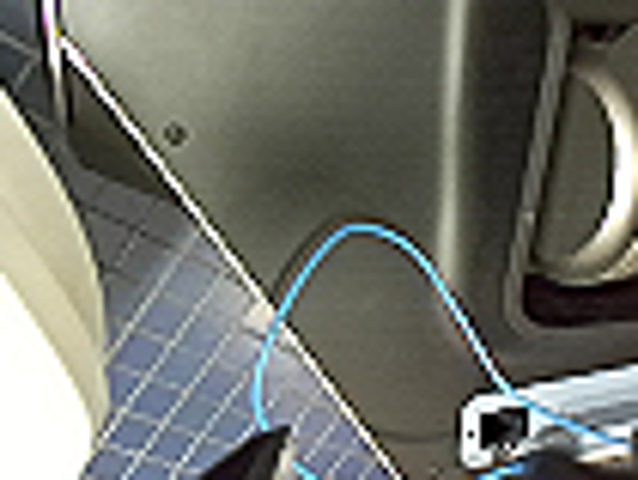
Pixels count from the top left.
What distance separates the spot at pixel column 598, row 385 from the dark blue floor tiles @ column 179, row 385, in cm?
about 47.1 centimeters
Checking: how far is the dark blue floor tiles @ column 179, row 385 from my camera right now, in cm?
about 66.0 centimeters
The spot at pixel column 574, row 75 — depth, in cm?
about 25.1 centimeters
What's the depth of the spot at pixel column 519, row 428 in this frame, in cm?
about 35.6 centimeters
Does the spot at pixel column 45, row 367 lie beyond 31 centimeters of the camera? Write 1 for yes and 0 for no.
0
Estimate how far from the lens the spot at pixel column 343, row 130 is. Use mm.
about 275 millimeters
